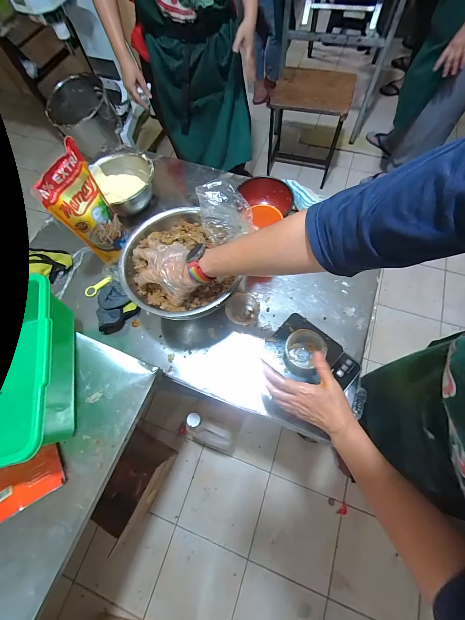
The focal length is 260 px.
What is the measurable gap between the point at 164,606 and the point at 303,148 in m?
2.51

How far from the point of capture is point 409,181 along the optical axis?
0.714 ft

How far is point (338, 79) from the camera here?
1255 millimetres

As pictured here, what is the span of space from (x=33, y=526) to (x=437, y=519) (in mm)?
590

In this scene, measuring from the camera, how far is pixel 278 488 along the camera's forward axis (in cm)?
105.9

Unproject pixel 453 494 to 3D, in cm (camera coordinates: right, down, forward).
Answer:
(26.5, 22.1, 30.7)

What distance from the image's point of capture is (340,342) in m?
0.56

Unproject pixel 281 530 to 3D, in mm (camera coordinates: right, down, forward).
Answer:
(195, 875, 1017)

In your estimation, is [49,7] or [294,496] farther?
[49,7]

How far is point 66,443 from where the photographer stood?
47.0 cm

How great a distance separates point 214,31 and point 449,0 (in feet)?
2.79

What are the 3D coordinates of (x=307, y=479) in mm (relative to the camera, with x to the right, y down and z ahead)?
(314, 715, 1078)

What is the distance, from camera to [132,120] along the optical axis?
1.78m

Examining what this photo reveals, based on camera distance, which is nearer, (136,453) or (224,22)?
(224,22)

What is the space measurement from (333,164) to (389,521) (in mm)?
1912

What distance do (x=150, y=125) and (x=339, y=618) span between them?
2.80m

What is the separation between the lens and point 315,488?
1.06m

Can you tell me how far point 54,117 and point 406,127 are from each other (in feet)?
6.63

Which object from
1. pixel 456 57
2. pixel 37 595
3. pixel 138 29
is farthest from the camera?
pixel 456 57

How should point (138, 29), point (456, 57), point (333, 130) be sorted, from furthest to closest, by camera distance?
point (333, 130) → point (456, 57) → point (138, 29)

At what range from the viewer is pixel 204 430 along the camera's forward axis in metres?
0.89

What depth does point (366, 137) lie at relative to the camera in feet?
5.59

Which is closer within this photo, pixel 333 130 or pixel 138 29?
pixel 138 29
